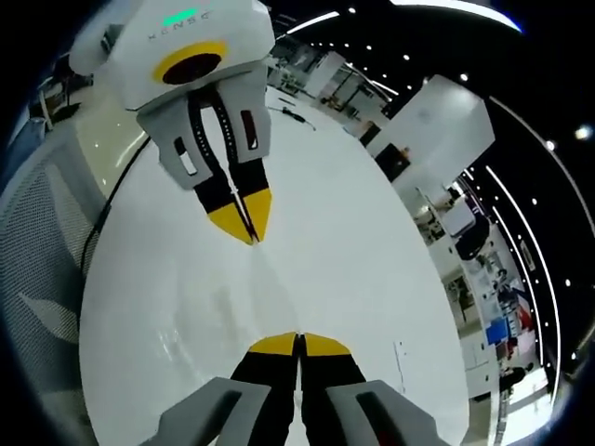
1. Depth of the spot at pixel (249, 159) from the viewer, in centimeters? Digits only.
12.2
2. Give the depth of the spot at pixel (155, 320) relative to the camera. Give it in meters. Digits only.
0.178
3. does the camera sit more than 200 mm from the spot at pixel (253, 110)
no
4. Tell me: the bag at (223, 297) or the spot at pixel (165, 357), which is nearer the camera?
spot at pixel (165, 357)
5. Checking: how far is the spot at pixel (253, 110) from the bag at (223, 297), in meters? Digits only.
0.234
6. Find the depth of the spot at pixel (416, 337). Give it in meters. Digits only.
0.431
